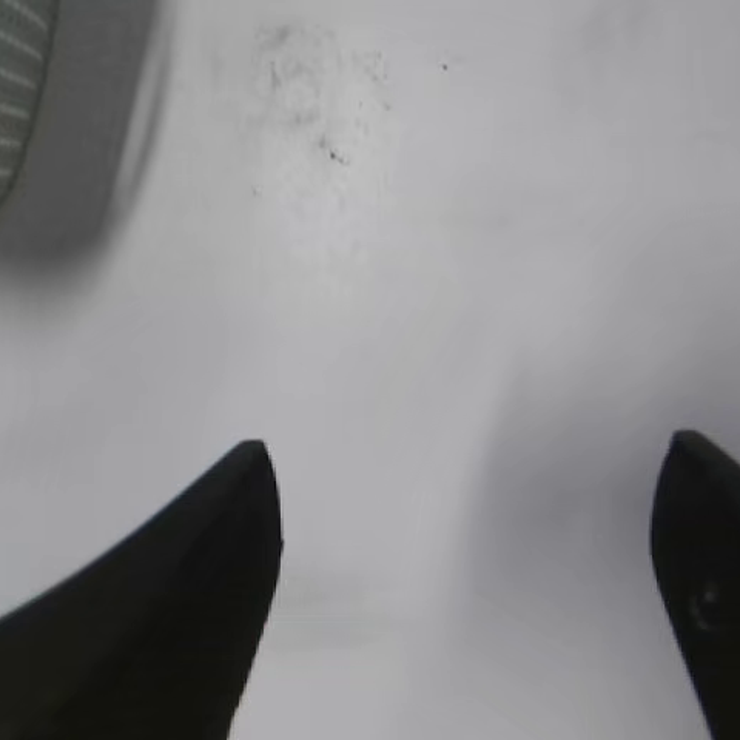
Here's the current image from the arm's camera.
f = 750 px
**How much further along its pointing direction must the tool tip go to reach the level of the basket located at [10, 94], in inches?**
Still 5.8in.

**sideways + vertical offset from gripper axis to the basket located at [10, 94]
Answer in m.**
It's 0.137m to the left and 0.046m up.

